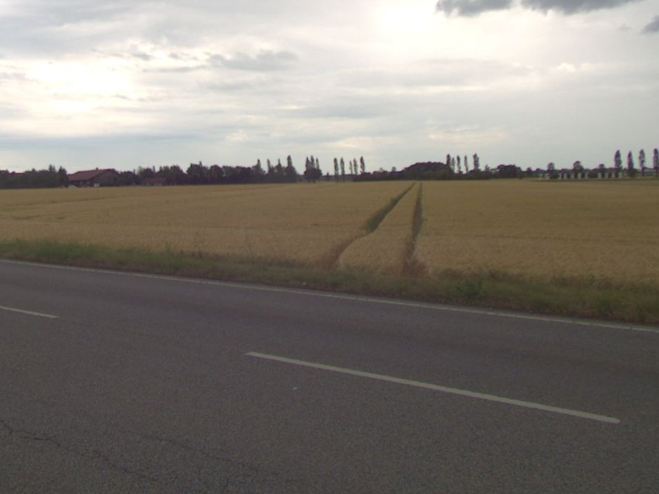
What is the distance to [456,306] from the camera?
9.90 metres

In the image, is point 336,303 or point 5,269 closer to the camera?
point 336,303

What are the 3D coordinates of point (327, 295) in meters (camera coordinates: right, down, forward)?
(-0.07, 0.70, 10.74)

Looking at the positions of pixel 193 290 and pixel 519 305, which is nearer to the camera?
pixel 519 305

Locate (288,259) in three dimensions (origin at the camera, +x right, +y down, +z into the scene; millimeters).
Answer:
(-963, 264, 16090)

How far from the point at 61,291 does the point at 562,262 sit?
32.8 feet

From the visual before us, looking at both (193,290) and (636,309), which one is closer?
(636,309)

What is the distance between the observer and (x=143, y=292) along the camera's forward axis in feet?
35.0

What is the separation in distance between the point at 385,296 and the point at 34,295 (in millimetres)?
5261

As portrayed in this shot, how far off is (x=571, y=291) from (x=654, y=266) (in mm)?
4484

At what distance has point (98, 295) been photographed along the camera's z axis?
1012 cm

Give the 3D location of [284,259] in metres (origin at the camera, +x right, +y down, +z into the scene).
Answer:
(-1.06, 0.27, 16.22)

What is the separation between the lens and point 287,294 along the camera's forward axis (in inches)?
420

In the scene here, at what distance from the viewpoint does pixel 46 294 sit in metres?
10.2

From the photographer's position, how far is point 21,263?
49.3 ft

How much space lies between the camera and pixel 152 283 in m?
11.7

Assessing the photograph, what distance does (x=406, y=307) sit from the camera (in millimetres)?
9724

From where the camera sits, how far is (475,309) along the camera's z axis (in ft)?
31.9

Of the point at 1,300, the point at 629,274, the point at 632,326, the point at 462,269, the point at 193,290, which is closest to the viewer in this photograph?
the point at 632,326

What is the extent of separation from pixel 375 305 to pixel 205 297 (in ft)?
7.94

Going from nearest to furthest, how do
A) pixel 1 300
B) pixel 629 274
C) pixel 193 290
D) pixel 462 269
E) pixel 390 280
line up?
pixel 1 300 < pixel 193 290 < pixel 390 280 < pixel 629 274 < pixel 462 269

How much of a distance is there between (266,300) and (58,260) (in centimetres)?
686

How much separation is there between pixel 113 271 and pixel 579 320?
8.30m
